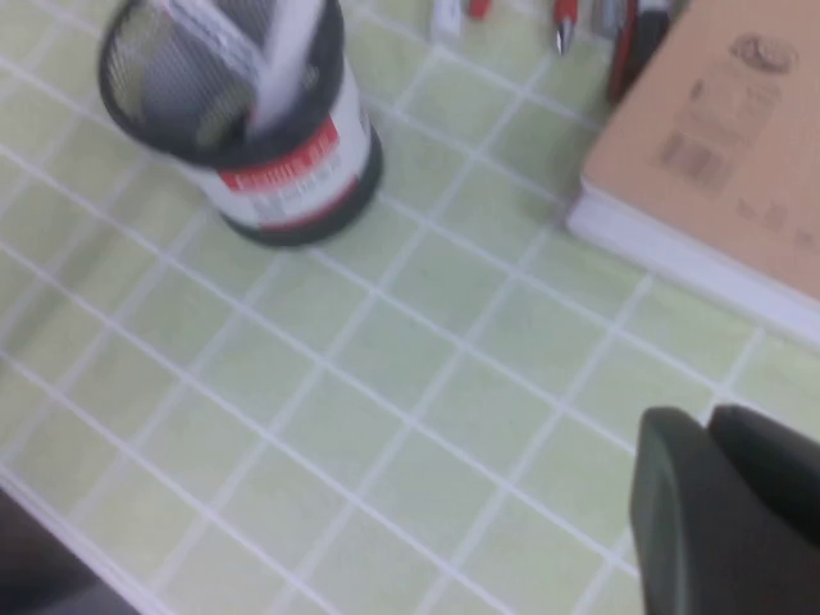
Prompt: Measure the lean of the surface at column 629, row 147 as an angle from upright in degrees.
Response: 83°.

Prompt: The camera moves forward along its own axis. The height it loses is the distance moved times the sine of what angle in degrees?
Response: 70°.

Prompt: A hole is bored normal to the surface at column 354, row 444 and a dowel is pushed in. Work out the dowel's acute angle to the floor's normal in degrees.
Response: 0°.

